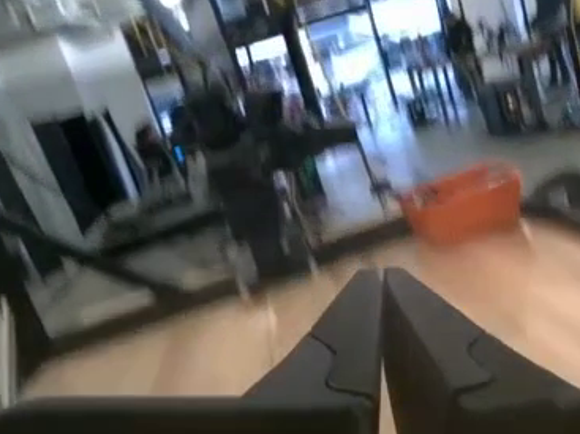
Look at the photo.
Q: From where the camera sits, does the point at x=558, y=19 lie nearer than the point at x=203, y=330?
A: No
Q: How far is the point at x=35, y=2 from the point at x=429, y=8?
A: I get 11.4 feet.
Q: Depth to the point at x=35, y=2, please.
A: About 14.4 feet.
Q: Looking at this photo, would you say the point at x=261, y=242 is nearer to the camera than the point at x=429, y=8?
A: Yes
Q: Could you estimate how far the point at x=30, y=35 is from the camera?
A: I'd estimate 14.9 feet.
